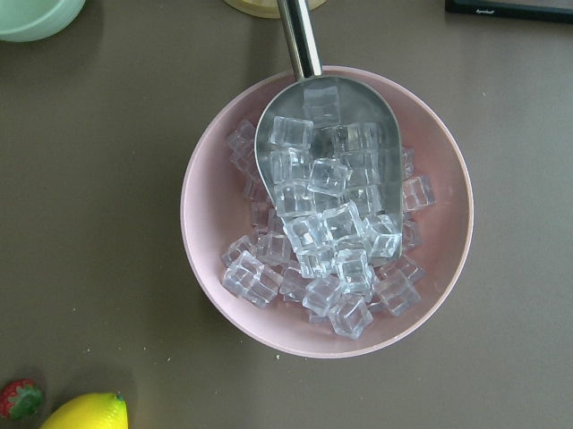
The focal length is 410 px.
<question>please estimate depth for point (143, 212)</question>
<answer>379 mm</answer>
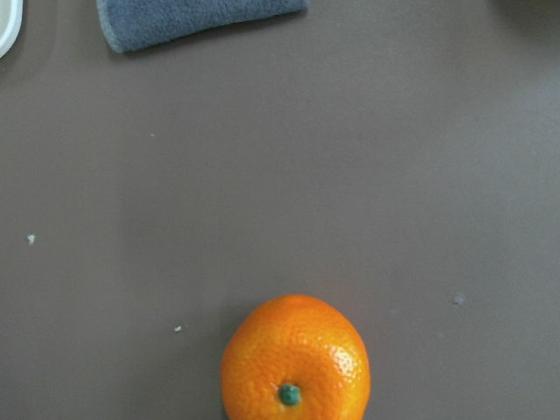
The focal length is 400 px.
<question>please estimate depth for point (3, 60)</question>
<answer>259 mm</answer>
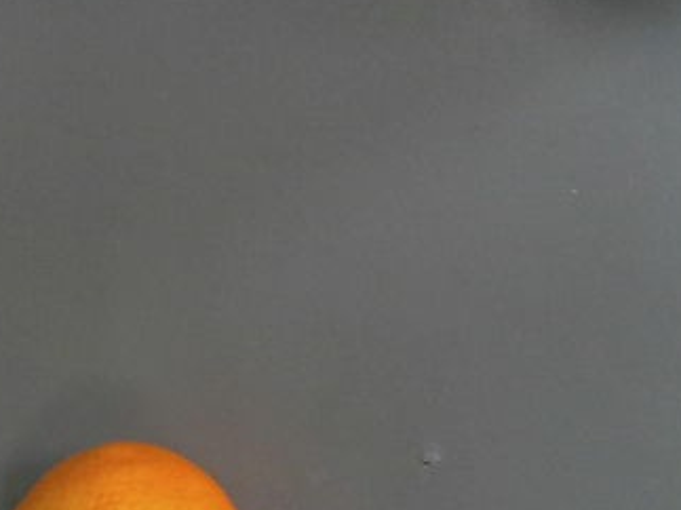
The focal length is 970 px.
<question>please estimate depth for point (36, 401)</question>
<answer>301 mm</answer>
